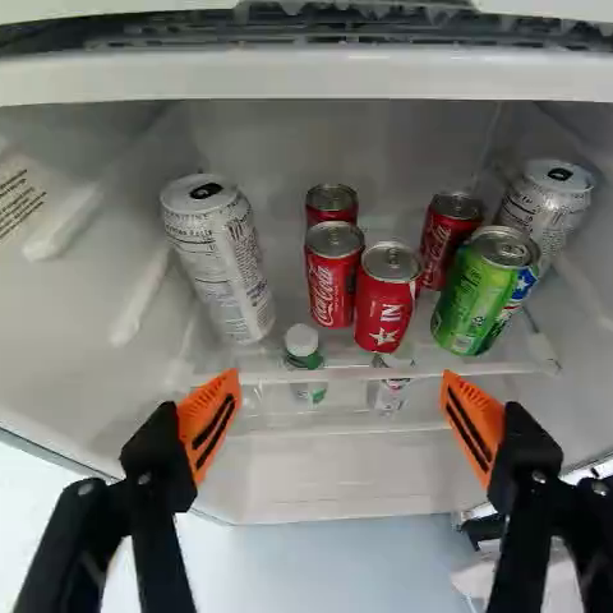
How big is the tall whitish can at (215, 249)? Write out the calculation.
Physical span: about 15.9 cm
Endpoints: (197, 173), (238, 345)
Apparent span = sqrt((238 - 197)^2 + (345 - 173)^2) = 177 px
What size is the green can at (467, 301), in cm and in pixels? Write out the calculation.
Physical span: about 12.5 cm
Endpoints: (440, 345), (514, 228)
Apparent span = sqrt((514 - 440)^2 + (345 - 228)^2) = 138 px
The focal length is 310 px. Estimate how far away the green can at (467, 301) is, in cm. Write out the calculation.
Depth = focal length * physical span / apparent span = 310 * 12.5 / 138 = 28.1 cm
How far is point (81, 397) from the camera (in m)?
0.199
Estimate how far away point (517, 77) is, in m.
0.125
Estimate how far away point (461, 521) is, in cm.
54.3
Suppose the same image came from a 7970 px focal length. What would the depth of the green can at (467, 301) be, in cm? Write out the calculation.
Depth = focal length * physical span / apparent span = 7970 * 12.5 / 138 = 721.9 cm
